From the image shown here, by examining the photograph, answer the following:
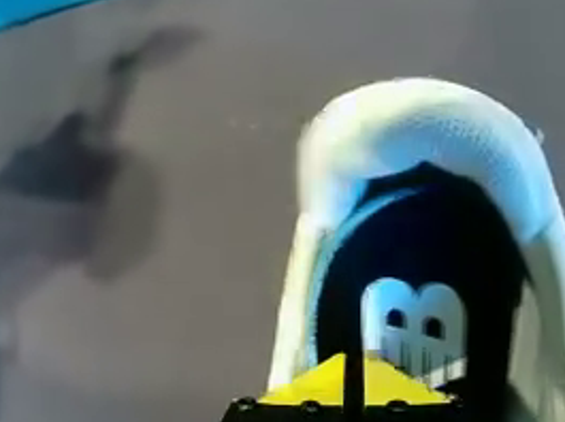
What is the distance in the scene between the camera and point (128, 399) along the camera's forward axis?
21.9cm

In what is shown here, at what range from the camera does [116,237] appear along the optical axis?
237 mm

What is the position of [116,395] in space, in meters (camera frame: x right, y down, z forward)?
(-0.095, 0.101, 0.223)

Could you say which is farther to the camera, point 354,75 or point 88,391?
point 88,391

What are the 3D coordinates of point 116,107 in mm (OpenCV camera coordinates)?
(-102, -60, 253)

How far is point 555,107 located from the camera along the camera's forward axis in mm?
164

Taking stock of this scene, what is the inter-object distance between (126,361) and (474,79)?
22.3 centimetres

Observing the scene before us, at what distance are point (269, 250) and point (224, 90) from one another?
86 millimetres

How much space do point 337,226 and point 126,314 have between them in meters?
0.17

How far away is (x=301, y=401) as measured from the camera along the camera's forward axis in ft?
0.28

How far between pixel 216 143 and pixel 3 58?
0.840 ft

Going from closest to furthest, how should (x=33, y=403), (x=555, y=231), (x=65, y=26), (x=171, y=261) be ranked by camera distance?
(x=555, y=231)
(x=171, y=261)
(x=33, y=403)
(x=65, y=26)

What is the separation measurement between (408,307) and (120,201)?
0.590 feet

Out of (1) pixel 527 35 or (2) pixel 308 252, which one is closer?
(2) pixel 308 252

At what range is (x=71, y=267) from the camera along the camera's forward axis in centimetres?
24.7

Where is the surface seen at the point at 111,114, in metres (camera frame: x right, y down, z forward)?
(-0.104, -0.056, 0.253)

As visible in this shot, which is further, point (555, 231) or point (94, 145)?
point (94, 145)

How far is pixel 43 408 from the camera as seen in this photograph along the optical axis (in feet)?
0.80

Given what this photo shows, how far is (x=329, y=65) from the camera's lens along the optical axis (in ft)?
0.68

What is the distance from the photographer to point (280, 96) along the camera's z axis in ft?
0.70

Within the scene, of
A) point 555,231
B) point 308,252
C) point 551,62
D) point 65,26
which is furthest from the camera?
point 65,26

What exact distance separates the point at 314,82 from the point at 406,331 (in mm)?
135

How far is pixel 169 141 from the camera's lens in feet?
0.76
